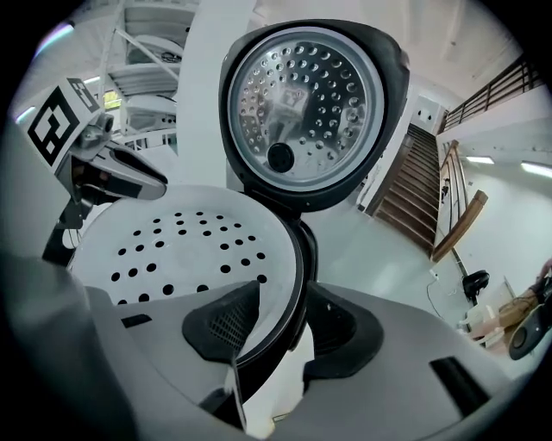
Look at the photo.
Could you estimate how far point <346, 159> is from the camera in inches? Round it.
~5 inches
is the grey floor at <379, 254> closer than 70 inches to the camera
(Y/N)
Y
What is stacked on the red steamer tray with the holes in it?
The tray with the holes is white, not red, and nothing is stacked on it.
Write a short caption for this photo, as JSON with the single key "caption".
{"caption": "A gripper's view of an open cooker in a bright room with a staircase"}
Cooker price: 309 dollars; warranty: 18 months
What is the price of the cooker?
309 dollars
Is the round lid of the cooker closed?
No, it's open.
